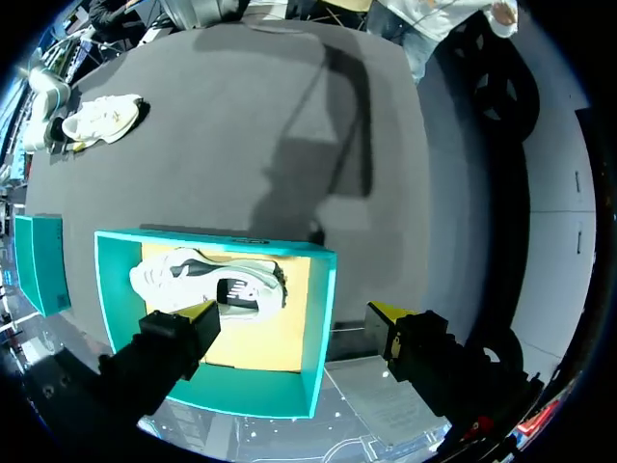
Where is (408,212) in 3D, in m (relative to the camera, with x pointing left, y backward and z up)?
(-0.232, -0.400, 0.039)

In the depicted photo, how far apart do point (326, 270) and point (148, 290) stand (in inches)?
11.82

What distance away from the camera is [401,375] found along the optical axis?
6.1cm

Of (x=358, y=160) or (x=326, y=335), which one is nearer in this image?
(x=326, y=335)

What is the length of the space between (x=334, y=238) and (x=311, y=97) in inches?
11.75

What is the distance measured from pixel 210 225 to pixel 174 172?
0.14 metres

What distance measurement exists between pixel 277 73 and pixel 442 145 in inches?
17.98

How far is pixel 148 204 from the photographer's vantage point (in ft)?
1.10

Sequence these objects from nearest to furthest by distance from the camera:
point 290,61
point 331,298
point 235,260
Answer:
point 331,298, point 235,260, point 290,61

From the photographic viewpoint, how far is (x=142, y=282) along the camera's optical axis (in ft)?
0.89

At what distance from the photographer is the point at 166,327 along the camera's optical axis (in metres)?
0.06

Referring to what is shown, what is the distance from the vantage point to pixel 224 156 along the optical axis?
1.153 feet

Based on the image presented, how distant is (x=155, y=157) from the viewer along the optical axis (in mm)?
332

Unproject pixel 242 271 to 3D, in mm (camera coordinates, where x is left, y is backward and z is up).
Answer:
(84, -279, -58)

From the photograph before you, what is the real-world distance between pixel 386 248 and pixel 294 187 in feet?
0.73

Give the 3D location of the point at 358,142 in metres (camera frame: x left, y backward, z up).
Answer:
(-0.116, -0.381, 0.182)

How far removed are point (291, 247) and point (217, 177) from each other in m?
0.21

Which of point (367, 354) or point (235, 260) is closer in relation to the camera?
point (235, 260)

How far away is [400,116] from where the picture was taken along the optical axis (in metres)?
0.39

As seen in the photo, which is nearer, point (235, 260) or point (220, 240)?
point (220, 240)

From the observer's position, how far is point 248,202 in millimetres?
360

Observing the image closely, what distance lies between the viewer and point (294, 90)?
360mm

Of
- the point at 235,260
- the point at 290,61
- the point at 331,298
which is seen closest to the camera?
the point at 331,298
